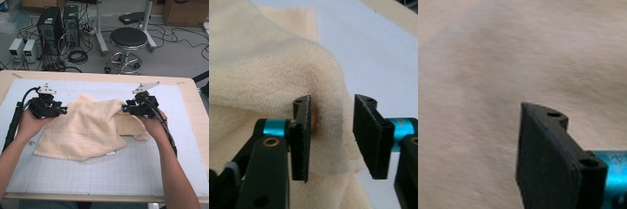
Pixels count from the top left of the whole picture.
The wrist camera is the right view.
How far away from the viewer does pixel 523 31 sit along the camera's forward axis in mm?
184

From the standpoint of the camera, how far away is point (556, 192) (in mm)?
81

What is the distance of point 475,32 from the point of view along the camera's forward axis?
0.596 feet

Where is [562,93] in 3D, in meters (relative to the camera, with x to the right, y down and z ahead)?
(0.016, -0.005, 0.176)

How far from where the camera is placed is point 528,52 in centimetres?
18.0

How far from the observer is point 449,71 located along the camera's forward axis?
0.557 ft

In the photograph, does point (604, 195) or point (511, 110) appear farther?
point (511, 110)

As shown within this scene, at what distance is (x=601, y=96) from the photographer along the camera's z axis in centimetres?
17.7

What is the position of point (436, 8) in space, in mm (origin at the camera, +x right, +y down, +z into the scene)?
(-52, -59, 232)

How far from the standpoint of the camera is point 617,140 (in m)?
0.171

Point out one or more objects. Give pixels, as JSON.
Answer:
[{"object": "cloth", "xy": [625, 38]}]

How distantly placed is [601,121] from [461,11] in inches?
4.40

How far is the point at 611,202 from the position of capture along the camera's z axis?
3.19 inches
